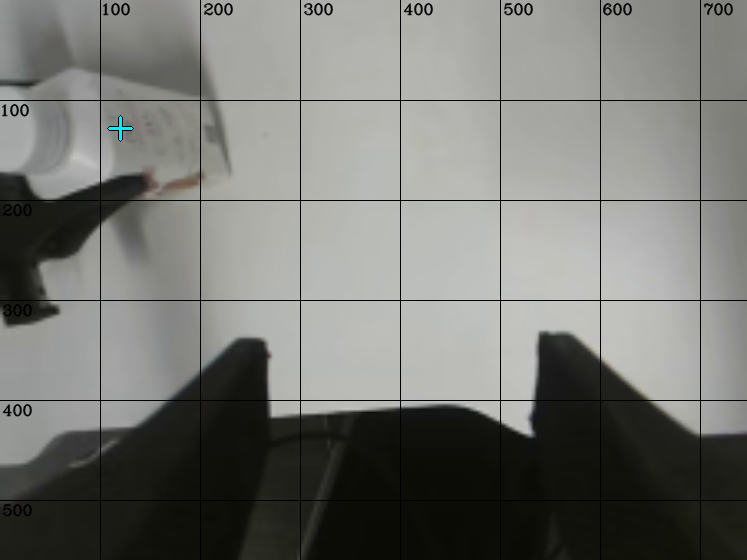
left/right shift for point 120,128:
Left: 5.3 inches.
